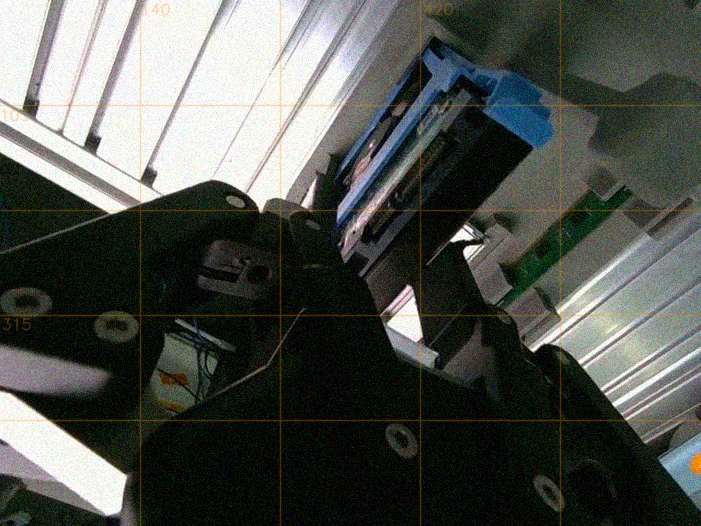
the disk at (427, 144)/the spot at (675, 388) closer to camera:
disk at (427, 144)
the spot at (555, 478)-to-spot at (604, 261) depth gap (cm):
22
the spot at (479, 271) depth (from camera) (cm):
29
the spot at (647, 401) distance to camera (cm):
37
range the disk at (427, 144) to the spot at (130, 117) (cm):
22
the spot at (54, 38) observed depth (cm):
24
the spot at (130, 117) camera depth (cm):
27
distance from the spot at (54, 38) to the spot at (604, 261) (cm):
37
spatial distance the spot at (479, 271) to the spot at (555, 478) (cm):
23
